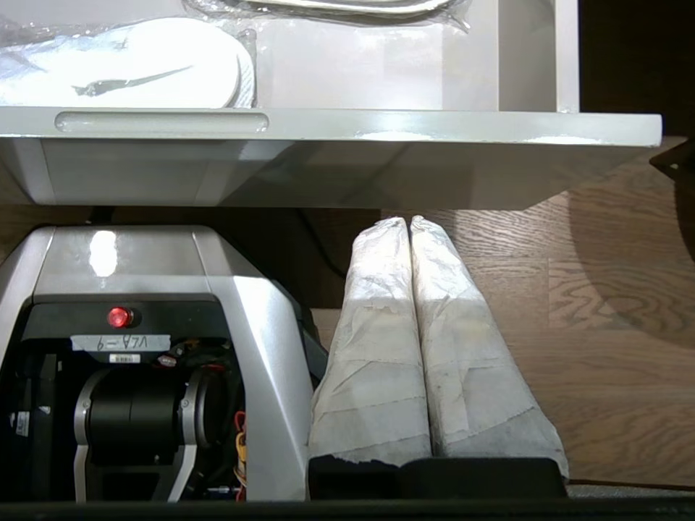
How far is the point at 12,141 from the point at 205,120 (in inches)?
4.37

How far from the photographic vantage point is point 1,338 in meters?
0.61

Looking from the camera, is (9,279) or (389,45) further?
(9,279)

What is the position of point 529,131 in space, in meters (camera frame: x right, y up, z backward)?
(0.098, 0.069, -0.247)

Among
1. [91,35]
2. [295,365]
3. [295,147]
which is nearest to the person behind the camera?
[295,147]

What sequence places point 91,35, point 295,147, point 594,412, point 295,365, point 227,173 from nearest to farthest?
point 295,147, point 227,173, point 91,35, point 295,365, point 594,412

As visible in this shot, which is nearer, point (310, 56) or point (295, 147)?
point (295, 147)

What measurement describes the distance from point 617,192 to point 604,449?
17.98 inches

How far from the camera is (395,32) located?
1.501 feet

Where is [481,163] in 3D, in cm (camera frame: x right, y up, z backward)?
(8.4, 6.0, -28.7)

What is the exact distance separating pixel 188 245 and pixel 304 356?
0.20 m

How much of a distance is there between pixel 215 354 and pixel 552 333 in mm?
565

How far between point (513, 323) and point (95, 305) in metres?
0.65

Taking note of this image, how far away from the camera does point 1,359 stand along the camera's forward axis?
23.82 inches

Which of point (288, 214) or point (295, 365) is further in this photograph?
point (288, 214)

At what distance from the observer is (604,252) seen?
814 mm

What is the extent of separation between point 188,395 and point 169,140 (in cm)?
46.2

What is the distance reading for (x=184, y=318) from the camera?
23.55 inches

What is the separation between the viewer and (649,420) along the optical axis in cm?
79.2

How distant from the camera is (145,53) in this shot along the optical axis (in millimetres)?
433

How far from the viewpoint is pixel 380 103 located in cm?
45.5

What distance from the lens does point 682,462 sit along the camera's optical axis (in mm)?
785

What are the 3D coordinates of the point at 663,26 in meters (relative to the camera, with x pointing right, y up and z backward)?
(0.581, 0.430, -0.830)
